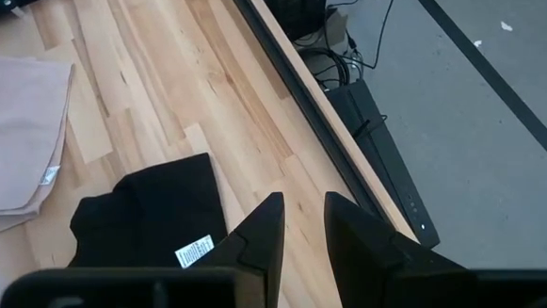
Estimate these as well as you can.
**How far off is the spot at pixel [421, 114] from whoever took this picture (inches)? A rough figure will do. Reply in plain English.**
Depth: 51 inches.

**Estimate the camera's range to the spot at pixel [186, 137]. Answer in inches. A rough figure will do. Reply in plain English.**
About 17 inches from the camera.

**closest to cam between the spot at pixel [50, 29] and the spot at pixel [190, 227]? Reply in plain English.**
Closer: the spot at pixel [190, 227]

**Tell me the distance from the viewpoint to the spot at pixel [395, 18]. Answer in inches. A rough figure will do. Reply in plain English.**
Close to 57 inches.

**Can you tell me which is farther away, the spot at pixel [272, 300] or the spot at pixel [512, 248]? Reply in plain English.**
The spot at pixel [512, 248] sits farther back.

